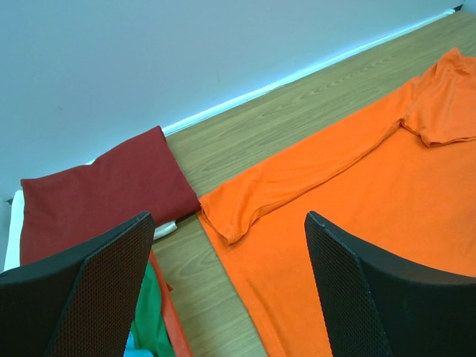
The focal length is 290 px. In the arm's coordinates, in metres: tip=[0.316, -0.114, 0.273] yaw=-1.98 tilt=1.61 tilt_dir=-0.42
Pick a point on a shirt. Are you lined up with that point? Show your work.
Shirt: pixel (371, 185)
Spot straight below the gripper: (277, 343)
Offset right in the picture ≈ 0.162 m
Offset up in the picture ≈ 0.207 m
Picture right, in the arm's axes = (cos(yaw), sin(yaw)) = (cos(-1.98), sin(-1.98)) = (-0.398, -0.917)
Picture up, in the arm's axes = (-sin(yaw), cos(yaw)) = (0.917, -0.398)
Move = offset right * picture right + offset up * picture up = 0.162 * (-0.398, -0.917) + 0.207 * (0.917, -0.398) = (0.125, -0.231) m
Target = tip + move = (0.316, -0.114) + (0.125, -0.231) = (0.441, -0.345) m
Distance to move = sqrt(0.125^2 + (-0.231)^2) = 0.263 m
Lined up (within 0.02 m)? 0.263 >= 0.02, so no
